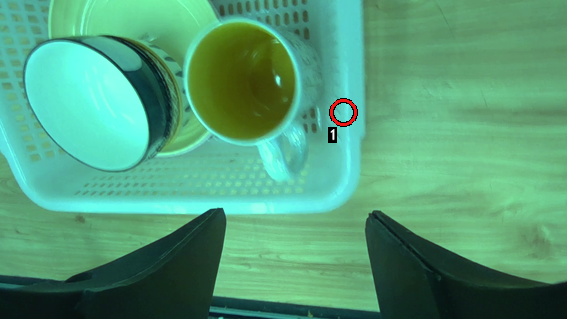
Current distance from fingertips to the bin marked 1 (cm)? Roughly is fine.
12 centimetres
